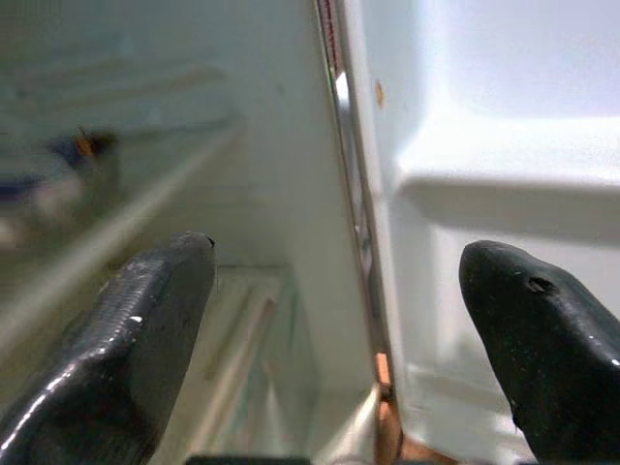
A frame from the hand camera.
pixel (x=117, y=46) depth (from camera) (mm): 337
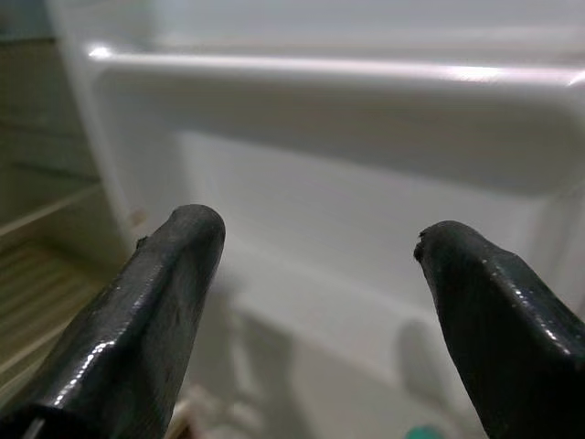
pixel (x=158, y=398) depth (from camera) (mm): 65
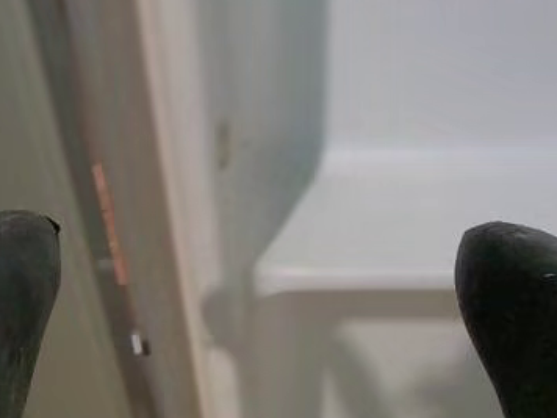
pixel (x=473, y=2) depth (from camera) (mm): 226
